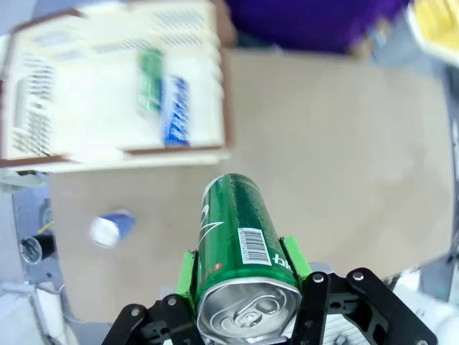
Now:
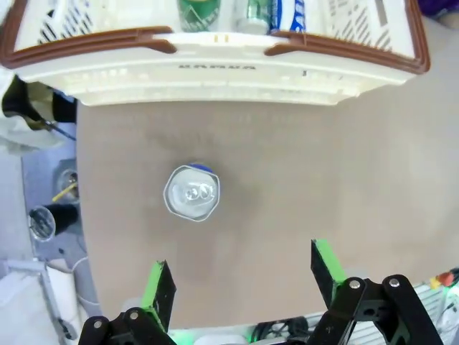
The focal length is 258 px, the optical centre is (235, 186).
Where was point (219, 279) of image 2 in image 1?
[145, 287]
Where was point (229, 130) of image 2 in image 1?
[143, 187]
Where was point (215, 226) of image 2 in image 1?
[138, 250]
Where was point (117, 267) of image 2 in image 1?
[80, 278]
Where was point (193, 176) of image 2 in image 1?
[105, 222]
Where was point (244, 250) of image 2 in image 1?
[159, 267]
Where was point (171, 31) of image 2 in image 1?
[78, 155]
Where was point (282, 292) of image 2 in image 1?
hidden
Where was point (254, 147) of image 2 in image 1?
[160, 197]
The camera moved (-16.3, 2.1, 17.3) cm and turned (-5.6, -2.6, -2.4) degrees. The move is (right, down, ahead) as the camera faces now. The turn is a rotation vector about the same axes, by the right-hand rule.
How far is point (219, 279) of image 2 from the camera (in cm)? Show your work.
Same point in image 1: (145, 287)
Lens distortion: too large to triangulate
Depth ≈ 38.7 cm
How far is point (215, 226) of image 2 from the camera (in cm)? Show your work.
Same point in image 1: (138, 250)
Lens distortion: too large to triangulate
Depth ≈ 37.7 cm
